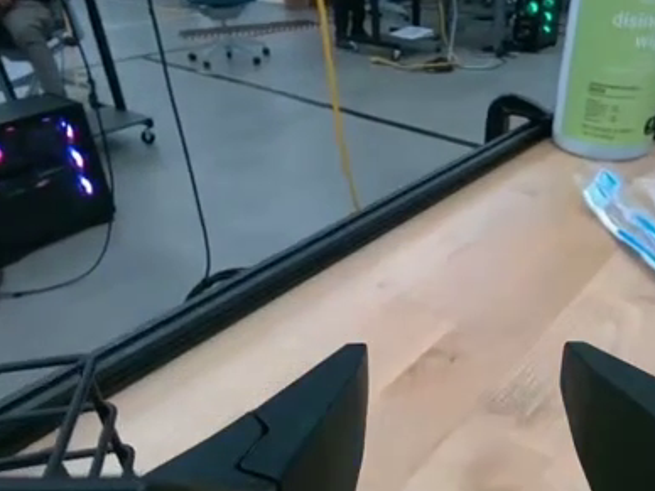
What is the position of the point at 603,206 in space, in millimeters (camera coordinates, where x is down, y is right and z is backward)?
(-33, 233, -435)

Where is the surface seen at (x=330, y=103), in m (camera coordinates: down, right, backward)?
(-0.901, 0.030, -3.553)

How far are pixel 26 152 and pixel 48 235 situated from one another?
0.314 metres

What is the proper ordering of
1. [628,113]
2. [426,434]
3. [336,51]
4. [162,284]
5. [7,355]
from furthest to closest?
[336,51], [162,284], [7,355], [628,113], [426,434]

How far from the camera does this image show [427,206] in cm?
47.1

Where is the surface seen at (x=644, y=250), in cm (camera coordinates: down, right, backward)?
(0.3, 23.4, -37.5)

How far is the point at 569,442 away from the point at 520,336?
0.081 meters

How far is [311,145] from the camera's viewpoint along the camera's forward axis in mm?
2935

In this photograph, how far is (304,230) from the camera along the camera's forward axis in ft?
7.110

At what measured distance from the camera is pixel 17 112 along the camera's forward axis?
2.136m

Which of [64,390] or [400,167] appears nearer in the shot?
[64,390]

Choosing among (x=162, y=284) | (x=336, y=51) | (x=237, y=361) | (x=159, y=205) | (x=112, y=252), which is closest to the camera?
(x=237, y=361)

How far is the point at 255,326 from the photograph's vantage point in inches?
13.86

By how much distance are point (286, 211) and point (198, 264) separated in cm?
46.1

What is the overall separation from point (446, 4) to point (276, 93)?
1670 millimetres

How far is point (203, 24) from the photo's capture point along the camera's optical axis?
16.264 ft

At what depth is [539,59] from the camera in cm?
413.4

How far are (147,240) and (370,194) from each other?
2.988ft

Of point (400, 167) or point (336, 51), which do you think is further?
point (336, 51)

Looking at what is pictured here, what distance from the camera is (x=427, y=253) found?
1.341 feet

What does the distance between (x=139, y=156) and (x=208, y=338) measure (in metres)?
2.808

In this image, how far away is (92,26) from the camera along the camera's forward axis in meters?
3.056

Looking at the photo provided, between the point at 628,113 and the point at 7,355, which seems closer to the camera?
the point at 628,113
